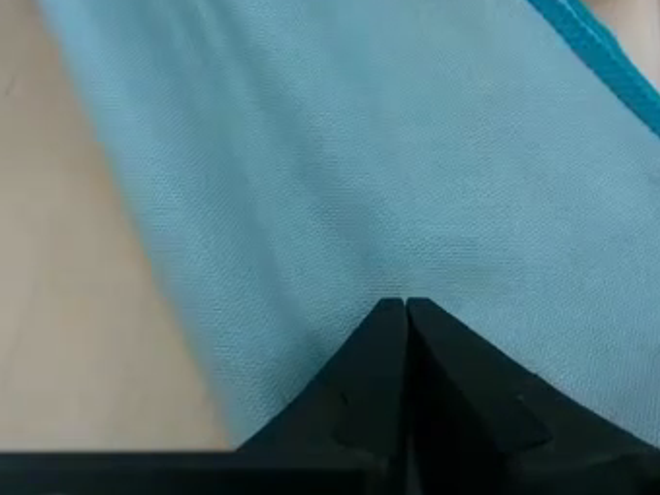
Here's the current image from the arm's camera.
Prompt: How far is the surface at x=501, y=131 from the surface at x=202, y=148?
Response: About 2.4 inches

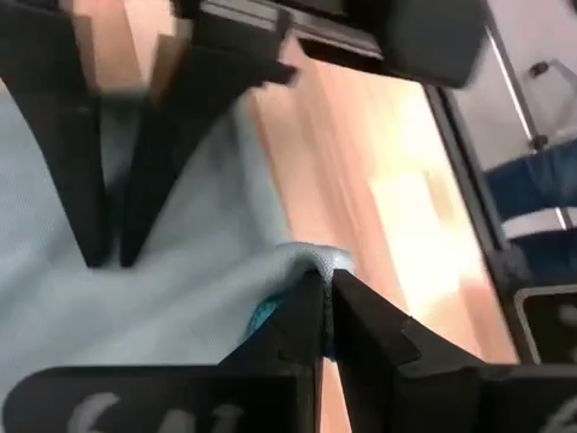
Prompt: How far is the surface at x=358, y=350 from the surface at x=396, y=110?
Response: About 6.2 inches

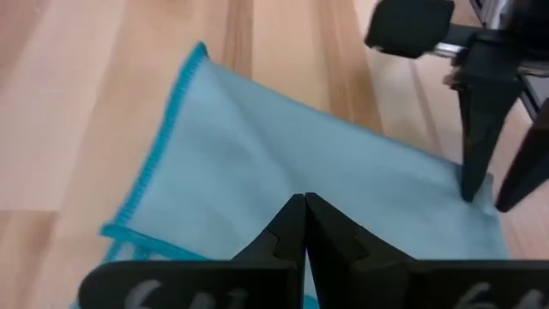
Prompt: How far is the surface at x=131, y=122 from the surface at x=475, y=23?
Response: About 13.1 inches

